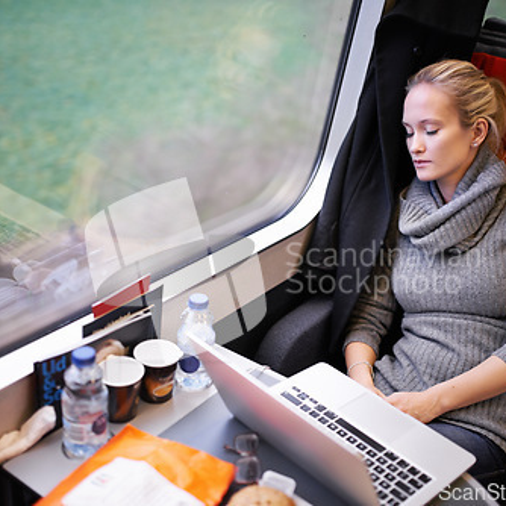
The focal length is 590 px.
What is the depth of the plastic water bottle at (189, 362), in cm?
127.6
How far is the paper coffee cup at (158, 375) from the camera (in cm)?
114.7
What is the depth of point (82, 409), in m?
1.006
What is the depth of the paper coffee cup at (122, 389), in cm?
109.1
